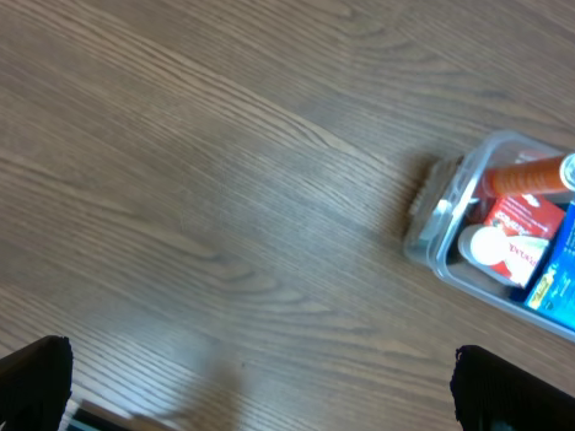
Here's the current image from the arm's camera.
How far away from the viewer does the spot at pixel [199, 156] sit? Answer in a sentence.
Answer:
The spot at pixel [199, 156] appears at a camera distance of 39.9cm.
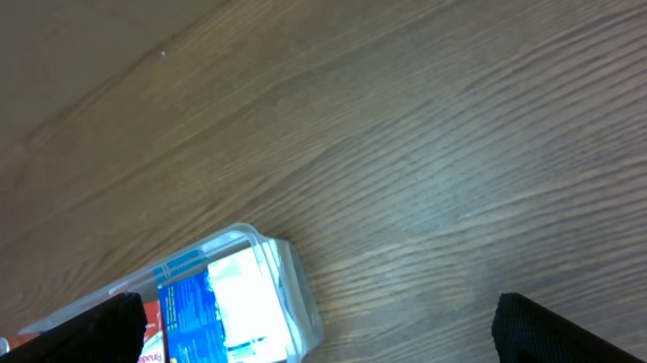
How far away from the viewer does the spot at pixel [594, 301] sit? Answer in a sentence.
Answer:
The spot at pixel [594, 301] appears at a camera distance of 30.0cm.
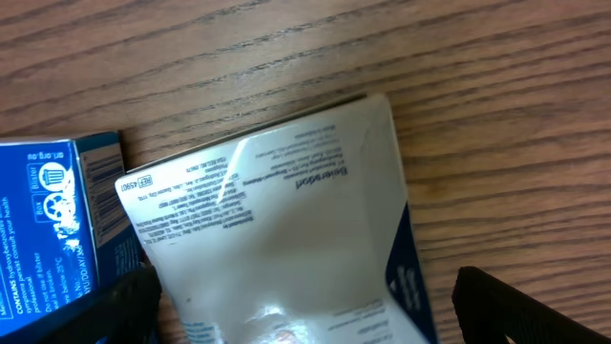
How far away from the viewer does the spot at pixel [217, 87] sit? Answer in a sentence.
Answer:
The spot at pixel [217, 87] appears at a camera distance of 11.5cm.
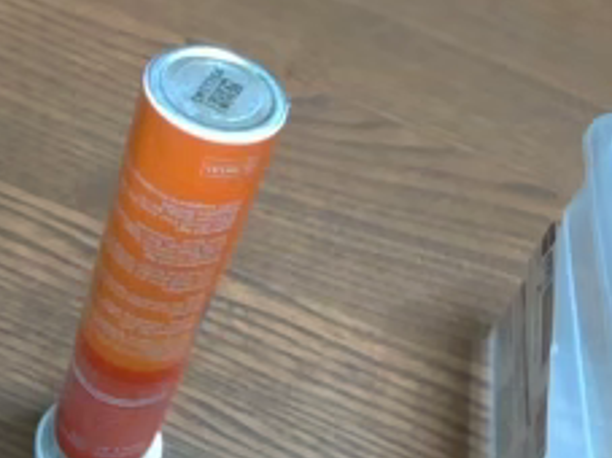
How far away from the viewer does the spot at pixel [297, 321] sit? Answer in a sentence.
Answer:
The spot at pixel [297, 321] appears at a camera distance of 31.0cm.
